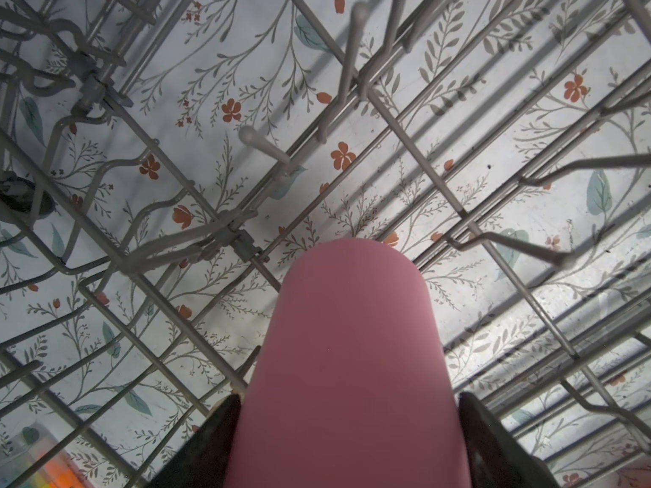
* **the pink cup at pixel x=355, y=344 camera distance:** 81 millimeters
* **viewer distance to the surface at x=373, y=122:** 182 millimeters
* **the surface at x=388, y=358 distance from viewpoint:** 80 millimeters
